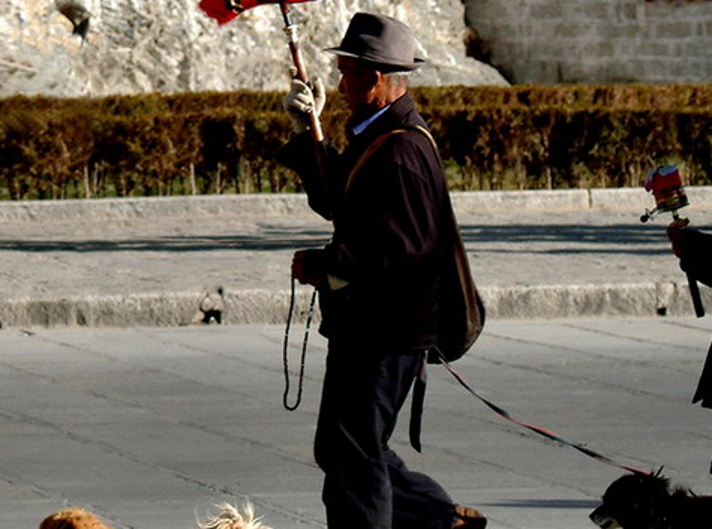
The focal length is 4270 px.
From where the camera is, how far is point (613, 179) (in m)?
45.6

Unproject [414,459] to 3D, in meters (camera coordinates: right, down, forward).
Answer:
(0.25, 0.84, 18.46)

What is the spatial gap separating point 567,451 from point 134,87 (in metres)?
48.8

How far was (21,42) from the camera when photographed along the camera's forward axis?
6275cm

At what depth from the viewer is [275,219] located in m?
40.2

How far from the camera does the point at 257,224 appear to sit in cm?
3911

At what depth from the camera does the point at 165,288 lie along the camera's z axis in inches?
1082

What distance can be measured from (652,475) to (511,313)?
14.7 metres

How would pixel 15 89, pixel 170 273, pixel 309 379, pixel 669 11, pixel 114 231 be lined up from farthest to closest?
pixel 669 11 → pixel 15 89 → pixel 114 231 → pixel 170 273 → pixel 309 379

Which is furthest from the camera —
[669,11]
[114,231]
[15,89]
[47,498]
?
[669,11]

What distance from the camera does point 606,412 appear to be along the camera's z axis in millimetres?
20747

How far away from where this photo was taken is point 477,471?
1778 cm

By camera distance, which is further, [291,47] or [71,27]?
[71,27]

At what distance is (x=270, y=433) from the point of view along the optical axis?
1953cm

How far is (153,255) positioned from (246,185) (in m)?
10.5

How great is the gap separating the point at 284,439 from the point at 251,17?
52.3 meters

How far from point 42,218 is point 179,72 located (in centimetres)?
3041

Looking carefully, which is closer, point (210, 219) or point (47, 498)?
point (47, 498)

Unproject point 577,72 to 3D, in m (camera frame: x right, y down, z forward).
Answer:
(4.09, -3.53, 78.64)

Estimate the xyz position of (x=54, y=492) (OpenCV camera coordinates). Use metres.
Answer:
(-1.18, 0.89, 16.67)

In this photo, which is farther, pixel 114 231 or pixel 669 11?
pixel 669 11

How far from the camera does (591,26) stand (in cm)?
7765

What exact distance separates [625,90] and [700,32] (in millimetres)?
15047
